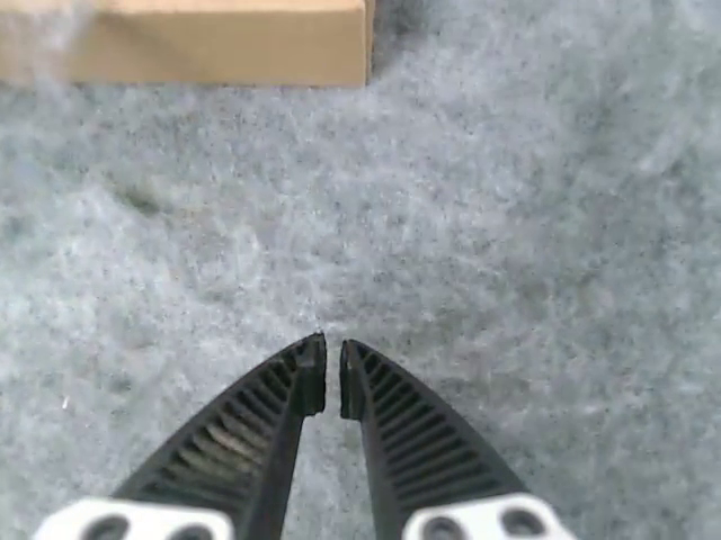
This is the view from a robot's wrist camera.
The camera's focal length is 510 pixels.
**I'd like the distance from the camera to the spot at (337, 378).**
Around 13.8 cm

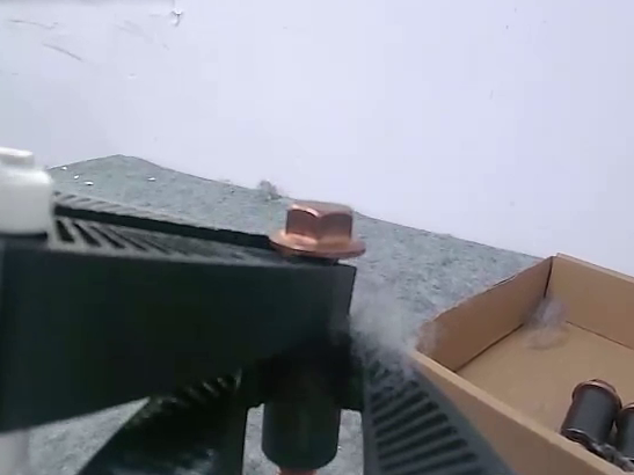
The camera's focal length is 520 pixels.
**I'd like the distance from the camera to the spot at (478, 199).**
Around 45.3 cm

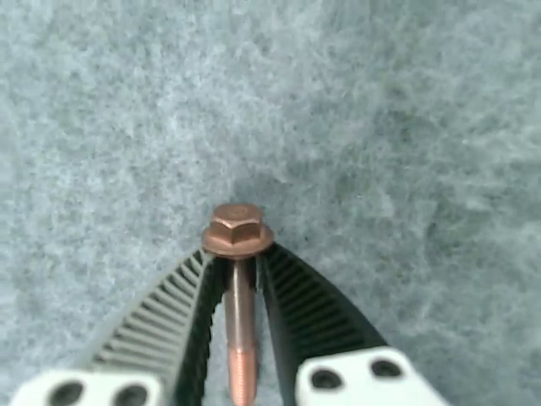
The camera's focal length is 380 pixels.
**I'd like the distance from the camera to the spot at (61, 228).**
Around 12.6 cm

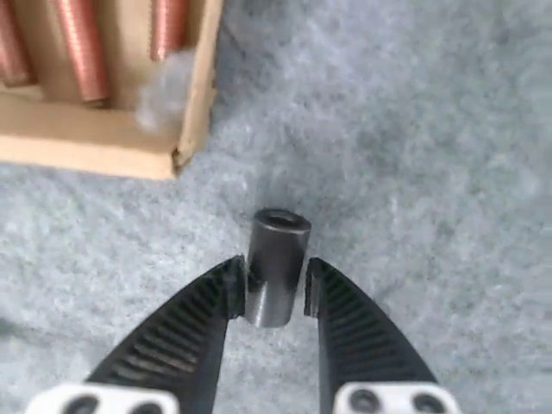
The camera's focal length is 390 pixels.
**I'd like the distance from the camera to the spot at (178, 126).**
Around 8.7 cm

